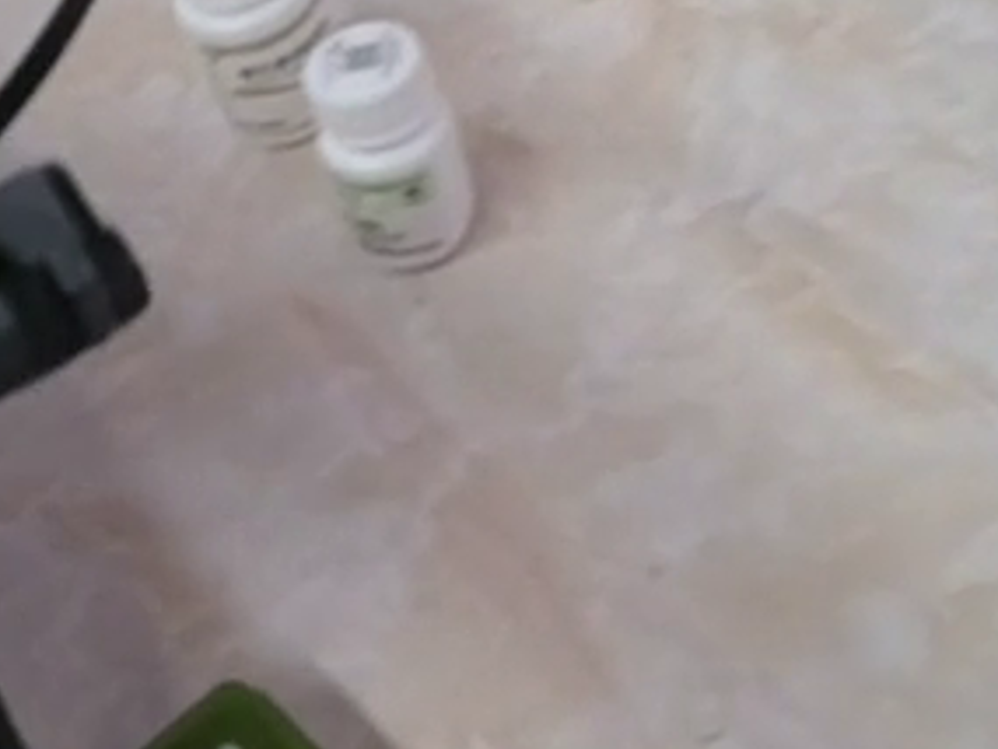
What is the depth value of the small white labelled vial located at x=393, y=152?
The camera sees the small white labelled vial located at x=393, y=152 at a depth of 37.2 centimetres.
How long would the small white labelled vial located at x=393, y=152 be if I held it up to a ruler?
Tip to tip, the small white labelled vial located at x=393, y=152 measures about 5.5 centimetres.
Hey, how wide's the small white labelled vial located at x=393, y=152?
The small white labelled vial located at x=393, y=152 is roughly 2.8 centimetres across.
